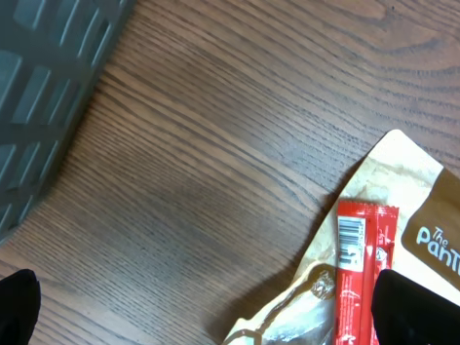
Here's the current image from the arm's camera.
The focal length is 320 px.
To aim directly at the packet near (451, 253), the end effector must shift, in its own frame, down.
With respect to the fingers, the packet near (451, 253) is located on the right.
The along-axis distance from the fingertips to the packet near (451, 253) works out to 85 mm.
